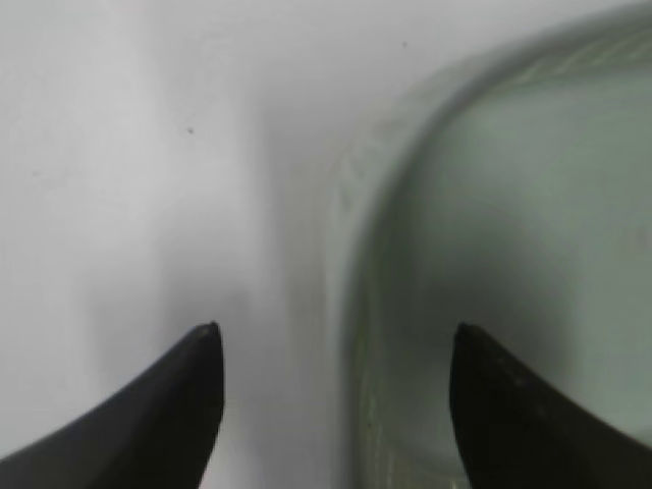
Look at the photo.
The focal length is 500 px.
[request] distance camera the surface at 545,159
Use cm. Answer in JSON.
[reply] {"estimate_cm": 17.2}
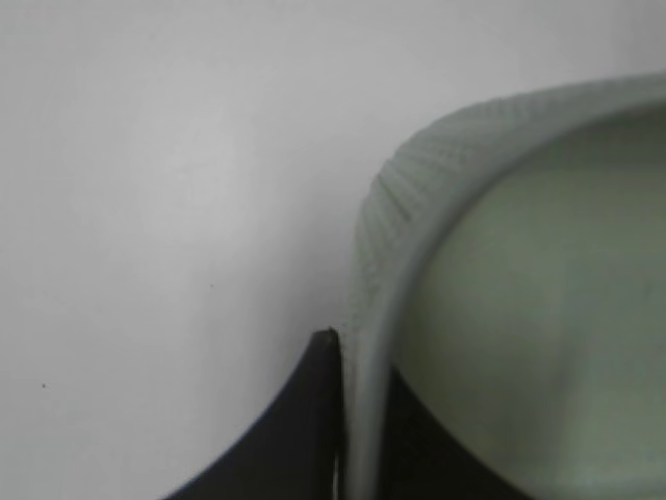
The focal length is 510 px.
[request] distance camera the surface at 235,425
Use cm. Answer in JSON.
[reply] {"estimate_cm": 29.6}
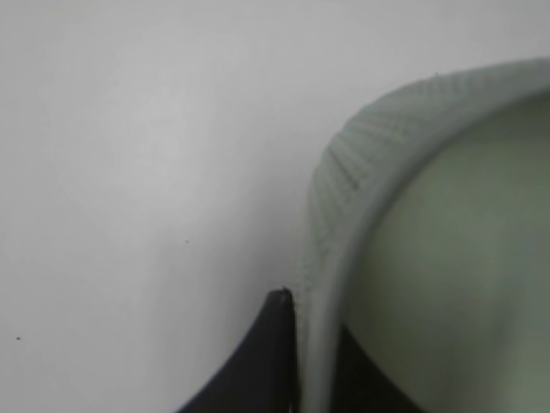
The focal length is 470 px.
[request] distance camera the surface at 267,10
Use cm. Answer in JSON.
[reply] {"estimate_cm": 26.4}
